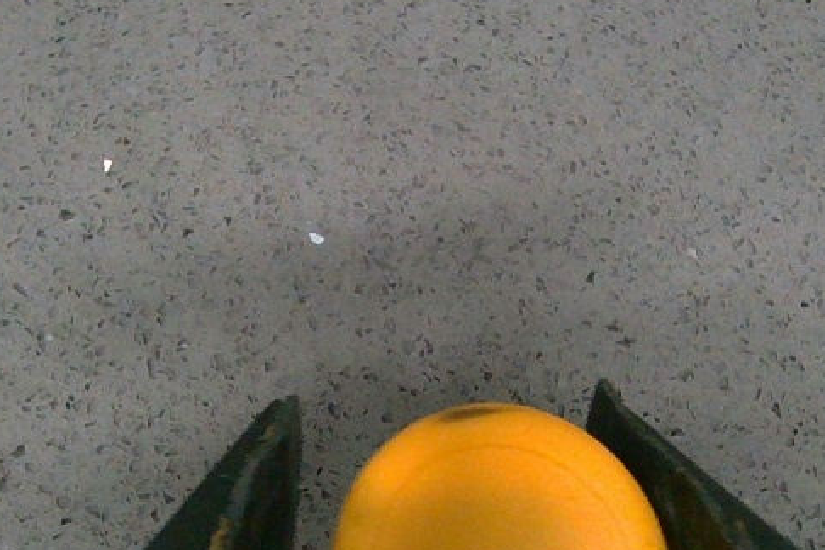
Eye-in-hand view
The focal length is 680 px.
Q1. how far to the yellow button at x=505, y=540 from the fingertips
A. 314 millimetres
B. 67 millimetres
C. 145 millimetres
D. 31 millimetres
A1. D

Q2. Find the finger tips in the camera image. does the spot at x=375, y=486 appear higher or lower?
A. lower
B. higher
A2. A

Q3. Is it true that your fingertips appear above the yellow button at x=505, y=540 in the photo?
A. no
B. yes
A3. B

